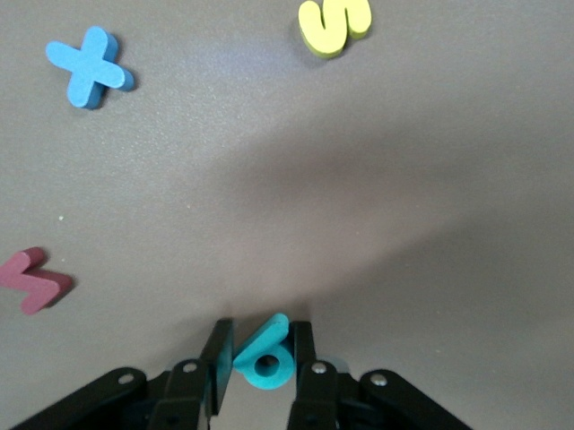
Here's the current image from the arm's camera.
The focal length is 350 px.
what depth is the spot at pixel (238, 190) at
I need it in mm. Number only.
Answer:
145
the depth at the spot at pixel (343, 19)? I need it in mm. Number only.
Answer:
122
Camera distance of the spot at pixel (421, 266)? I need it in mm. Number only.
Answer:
148
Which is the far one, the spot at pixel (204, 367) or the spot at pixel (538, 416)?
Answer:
spot at pixel (538, 416)
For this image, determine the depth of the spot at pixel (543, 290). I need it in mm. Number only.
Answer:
148
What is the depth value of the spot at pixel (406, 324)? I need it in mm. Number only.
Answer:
154
